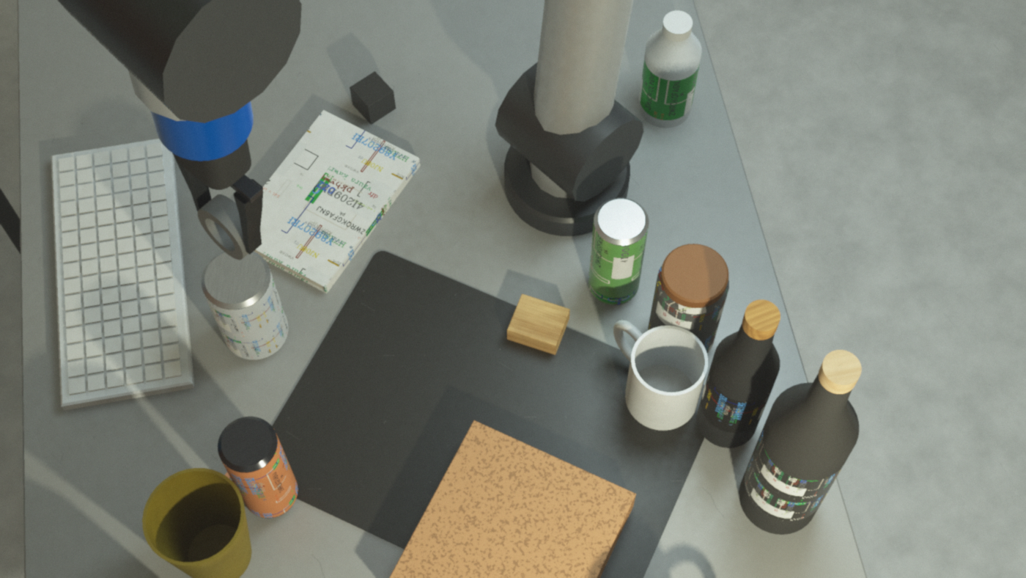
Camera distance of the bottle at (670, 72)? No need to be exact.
Approximately 1.4 m.
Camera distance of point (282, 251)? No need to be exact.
Approximately 1.4 m.
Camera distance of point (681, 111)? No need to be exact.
Approximately 1.5 m.
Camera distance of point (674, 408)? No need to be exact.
Approximately 1.3 m.
